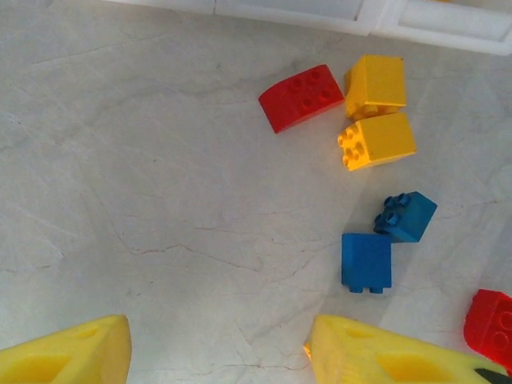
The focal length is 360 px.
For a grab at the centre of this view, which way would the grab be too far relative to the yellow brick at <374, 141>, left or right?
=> left
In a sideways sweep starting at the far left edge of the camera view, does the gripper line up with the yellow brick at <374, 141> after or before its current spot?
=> after
